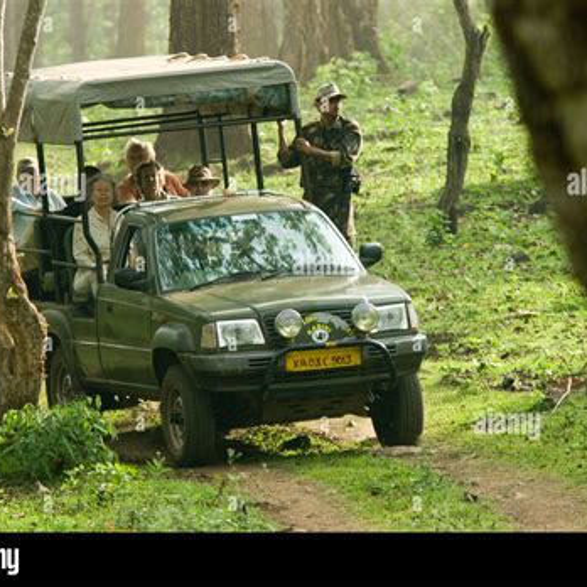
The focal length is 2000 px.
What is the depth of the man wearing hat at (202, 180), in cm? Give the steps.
Edges: (185, 182), (220, 182)
Real size ≈ 28.5 cm
Size in pixels = 220 - 185 = 35 px
Depth = focal length * real size / size in pixels = 2000 * 28.5 / 35 = 1628.6 cm
